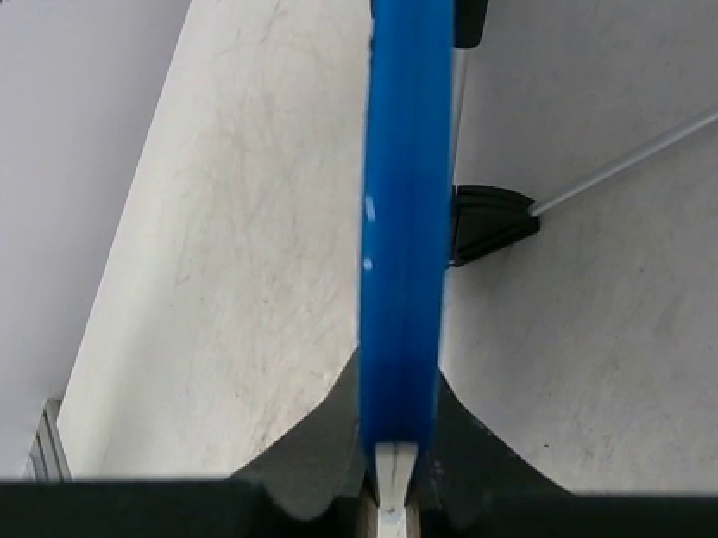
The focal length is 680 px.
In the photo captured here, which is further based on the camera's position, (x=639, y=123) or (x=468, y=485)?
(x=639, y=123)

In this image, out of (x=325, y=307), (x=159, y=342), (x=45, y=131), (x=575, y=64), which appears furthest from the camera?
(x=45, y=131)

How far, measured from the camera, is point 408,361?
72mm

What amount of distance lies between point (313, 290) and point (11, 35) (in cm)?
54.4

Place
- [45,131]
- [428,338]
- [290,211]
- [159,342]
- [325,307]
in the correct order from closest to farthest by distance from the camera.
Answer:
[428,338]
[325,307]
[290,211]
[159,342]
[45,131]

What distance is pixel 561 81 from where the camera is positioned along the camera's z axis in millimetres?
258

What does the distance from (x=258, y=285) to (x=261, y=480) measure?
36.0 centimetres

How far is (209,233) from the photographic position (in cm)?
52.5

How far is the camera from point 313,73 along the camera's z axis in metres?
0.444

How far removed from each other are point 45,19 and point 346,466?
30.75 inches

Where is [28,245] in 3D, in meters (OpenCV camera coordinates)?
(-0.372, -0.026, 0.780)

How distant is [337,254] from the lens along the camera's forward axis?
363 millimetres

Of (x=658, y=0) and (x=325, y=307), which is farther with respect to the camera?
(x=325, y=307)

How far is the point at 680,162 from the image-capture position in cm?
20.6

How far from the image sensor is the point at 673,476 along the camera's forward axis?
7.20 inches

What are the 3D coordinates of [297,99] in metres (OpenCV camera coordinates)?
(-0.040, -0.113, 0.454)

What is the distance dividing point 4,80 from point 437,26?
777 mm

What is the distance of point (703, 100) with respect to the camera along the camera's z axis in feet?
0.670

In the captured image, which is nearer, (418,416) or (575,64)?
(418,416)

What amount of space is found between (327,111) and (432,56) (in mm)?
353

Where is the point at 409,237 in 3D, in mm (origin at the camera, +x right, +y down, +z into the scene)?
(5, -3, 70)

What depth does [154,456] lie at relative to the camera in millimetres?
506

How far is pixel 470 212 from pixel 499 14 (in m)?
0.105
